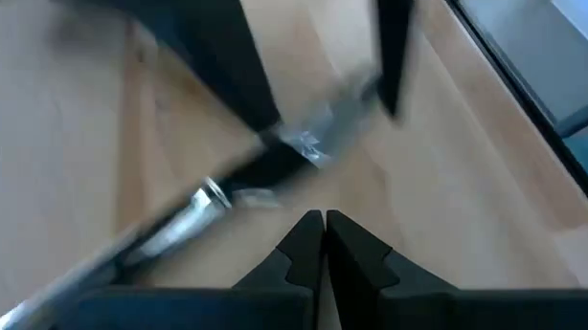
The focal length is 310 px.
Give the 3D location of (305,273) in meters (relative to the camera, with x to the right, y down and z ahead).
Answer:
(0.002, 0.022, 0.062)

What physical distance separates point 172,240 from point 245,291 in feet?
0.230

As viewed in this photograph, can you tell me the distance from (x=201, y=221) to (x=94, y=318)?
0.065m

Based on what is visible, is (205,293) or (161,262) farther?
(161,262)

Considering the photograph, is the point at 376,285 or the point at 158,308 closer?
the point at 158,308

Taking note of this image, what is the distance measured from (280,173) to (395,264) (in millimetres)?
55

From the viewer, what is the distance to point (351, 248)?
2.96 inches

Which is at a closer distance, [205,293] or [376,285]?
[205,293]

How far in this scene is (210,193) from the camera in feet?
0.343

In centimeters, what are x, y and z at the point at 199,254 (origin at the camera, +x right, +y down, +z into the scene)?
(-2.9, 2.8, 9.6)

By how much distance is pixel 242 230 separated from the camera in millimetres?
101

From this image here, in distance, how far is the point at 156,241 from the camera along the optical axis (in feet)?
0.313

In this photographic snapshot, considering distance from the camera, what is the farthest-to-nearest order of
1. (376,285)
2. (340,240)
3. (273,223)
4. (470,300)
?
(273,223), (340,240), (376,285), (470,300)

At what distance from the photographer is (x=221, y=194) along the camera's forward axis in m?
0.105

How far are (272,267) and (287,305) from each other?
0.101 feet

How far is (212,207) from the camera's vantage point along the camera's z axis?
0.103 metres

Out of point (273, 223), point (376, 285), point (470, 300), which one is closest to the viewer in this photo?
point (470, 300)

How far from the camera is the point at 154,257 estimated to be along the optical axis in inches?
3.68

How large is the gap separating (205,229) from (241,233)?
12mm

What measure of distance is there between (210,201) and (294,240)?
38 mm

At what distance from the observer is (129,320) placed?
3.5 centimetres

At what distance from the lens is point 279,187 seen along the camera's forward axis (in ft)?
0.357

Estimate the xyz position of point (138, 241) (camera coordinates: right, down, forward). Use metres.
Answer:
(-0.048, 0.024, 0.095)
